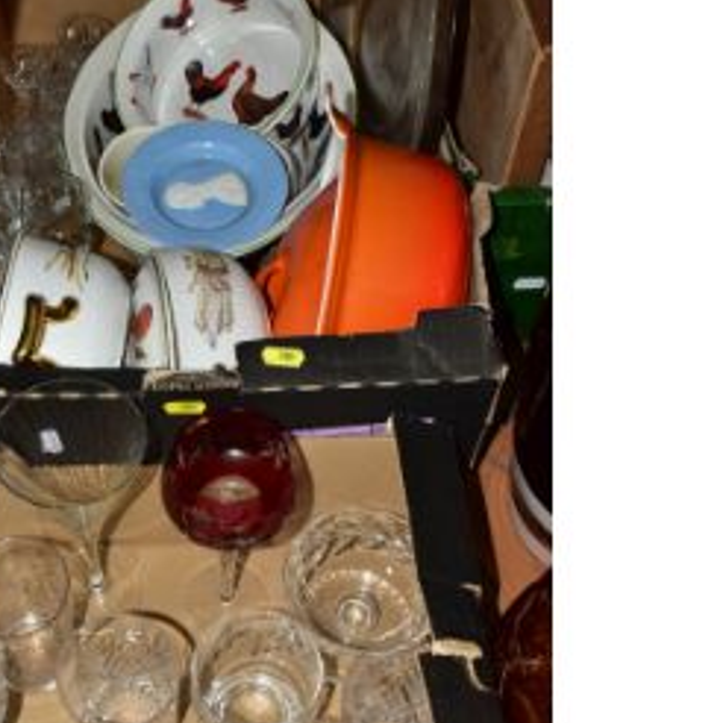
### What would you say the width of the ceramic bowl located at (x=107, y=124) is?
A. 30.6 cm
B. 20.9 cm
B

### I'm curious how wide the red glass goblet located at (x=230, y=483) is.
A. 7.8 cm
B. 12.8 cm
A

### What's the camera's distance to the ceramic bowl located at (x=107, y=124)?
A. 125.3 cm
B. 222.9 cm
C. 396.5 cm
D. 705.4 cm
A

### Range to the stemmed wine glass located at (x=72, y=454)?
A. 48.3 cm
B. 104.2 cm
B

